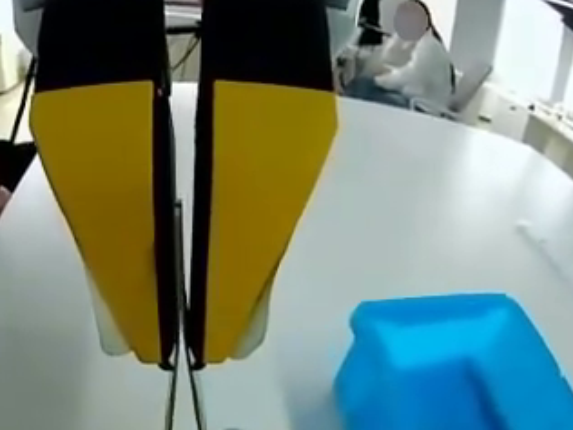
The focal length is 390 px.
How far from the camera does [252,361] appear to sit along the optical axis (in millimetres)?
191

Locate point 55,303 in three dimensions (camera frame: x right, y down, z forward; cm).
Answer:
(-13.5, 5.0, 19.2)

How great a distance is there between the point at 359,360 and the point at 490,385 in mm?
111

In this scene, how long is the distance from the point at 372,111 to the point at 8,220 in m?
0.66

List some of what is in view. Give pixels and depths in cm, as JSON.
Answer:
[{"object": "container", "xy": [459, 421], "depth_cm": 17.9}]

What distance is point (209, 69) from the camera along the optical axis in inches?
2.27

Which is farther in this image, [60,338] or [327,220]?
[327,220]

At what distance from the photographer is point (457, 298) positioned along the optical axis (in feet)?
0.62

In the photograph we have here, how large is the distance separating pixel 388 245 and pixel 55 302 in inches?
10.16

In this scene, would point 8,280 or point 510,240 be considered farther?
point 510,240

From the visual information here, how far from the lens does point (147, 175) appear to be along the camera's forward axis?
2.15 inches

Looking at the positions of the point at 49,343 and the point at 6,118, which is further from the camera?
the point at 6,118

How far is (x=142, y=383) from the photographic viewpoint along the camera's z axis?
0.16m

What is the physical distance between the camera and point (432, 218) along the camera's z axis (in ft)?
1.26

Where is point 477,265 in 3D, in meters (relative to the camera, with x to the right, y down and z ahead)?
(0.182, 0.038, 0.328)

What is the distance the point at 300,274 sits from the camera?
262 millimetres

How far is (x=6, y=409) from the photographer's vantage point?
0.13m

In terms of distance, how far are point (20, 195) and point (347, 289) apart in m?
0.29
